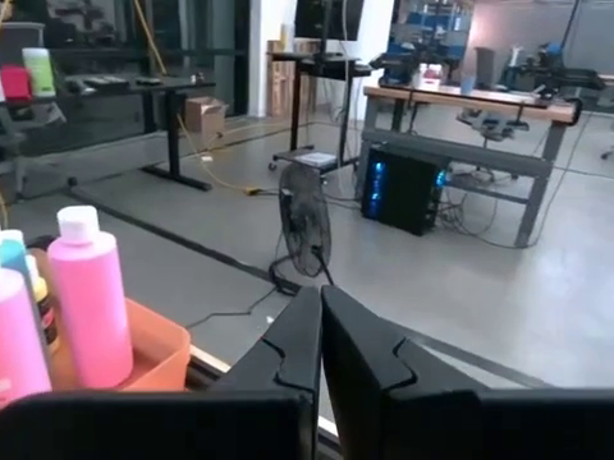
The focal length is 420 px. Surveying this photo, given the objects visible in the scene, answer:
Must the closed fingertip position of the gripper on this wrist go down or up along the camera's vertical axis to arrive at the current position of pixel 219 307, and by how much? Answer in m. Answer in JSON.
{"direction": "down", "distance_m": 0.327}

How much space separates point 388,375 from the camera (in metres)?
0.062

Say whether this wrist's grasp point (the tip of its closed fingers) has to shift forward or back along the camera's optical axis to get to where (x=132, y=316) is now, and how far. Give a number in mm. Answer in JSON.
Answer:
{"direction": "forward", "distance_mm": 252}

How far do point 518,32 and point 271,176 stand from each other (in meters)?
2.753

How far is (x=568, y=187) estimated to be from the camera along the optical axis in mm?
3830

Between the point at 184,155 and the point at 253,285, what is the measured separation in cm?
215.8

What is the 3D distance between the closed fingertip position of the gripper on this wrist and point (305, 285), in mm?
1930

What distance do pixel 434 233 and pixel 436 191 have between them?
299mm

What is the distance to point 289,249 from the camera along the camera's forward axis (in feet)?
6.577

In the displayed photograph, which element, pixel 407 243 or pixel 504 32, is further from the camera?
pixel 504 32

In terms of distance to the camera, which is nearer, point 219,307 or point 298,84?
point 219,307

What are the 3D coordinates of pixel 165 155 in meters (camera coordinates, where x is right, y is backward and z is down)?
(-1.303, -3.739, -0.688)

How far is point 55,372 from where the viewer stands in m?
0.368

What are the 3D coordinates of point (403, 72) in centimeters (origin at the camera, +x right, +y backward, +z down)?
(66.2, -289.3, -109.3)

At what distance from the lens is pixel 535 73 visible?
2.654m

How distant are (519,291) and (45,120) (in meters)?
3.092

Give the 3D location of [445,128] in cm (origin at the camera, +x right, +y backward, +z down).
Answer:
(118.7, -362.3, -87.6)

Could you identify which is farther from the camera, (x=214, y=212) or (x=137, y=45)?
(x=137, y=45)

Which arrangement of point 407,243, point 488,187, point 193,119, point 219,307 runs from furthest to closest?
1. point 193,119
2. point 488,187
3. point 407,243
4. point 219,307

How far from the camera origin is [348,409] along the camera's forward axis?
0.253 ft

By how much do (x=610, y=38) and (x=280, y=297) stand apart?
13.625 feet

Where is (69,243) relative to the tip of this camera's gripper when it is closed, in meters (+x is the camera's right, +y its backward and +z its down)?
(-0.184, -0.192, -0.008)

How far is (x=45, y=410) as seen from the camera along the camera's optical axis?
0.108 ft

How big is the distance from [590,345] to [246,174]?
8.396ft

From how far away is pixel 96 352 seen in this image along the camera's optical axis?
337mm

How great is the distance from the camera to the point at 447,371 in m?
0.063

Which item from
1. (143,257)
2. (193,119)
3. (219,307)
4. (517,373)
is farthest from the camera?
(193,119)
